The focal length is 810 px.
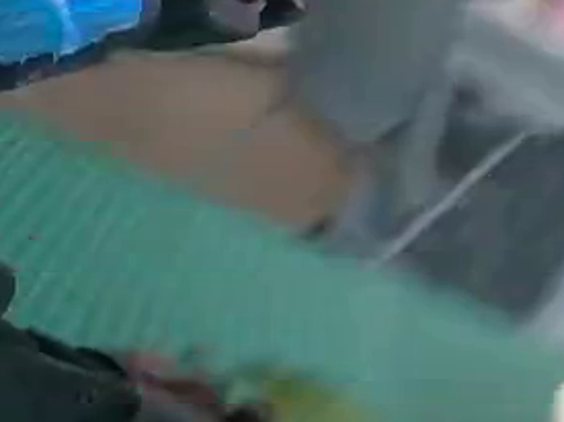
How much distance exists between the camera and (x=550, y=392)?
45.7 cm

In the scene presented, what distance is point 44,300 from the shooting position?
0.32 m

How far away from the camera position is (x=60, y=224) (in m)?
0.38

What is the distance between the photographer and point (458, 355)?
0.45m

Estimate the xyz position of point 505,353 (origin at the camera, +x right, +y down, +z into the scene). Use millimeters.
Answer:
(124, 80, 476)

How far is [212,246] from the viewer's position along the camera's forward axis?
430mm

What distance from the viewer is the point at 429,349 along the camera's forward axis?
437 millimetres

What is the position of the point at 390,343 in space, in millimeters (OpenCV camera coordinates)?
(54, 68, 425)

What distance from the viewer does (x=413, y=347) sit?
431mm

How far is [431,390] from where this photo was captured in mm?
402

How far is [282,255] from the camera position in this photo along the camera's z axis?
457 millimetres
